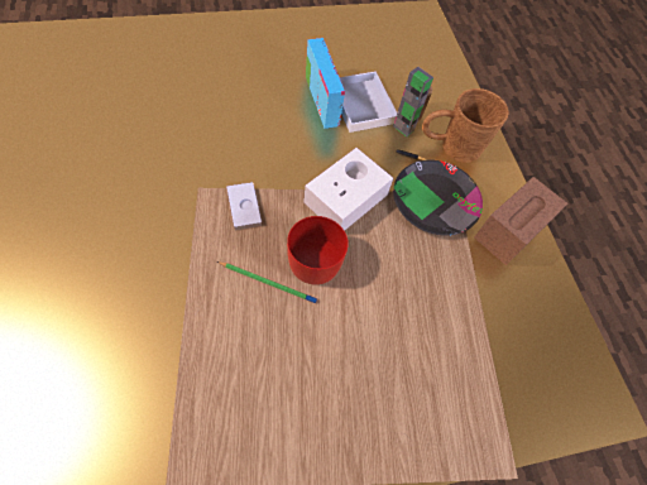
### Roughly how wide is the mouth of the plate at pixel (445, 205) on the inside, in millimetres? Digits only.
127

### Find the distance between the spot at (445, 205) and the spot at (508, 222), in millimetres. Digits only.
103

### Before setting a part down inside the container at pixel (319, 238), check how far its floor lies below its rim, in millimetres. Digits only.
50

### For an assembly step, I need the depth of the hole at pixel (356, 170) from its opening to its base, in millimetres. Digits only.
22

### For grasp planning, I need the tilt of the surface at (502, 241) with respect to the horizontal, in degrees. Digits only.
90

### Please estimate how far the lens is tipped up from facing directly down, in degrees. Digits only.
29

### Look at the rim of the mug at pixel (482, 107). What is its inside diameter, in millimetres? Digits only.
69

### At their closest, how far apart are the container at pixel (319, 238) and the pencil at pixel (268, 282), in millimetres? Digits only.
15

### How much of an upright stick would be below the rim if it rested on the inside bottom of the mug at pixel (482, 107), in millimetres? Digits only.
81

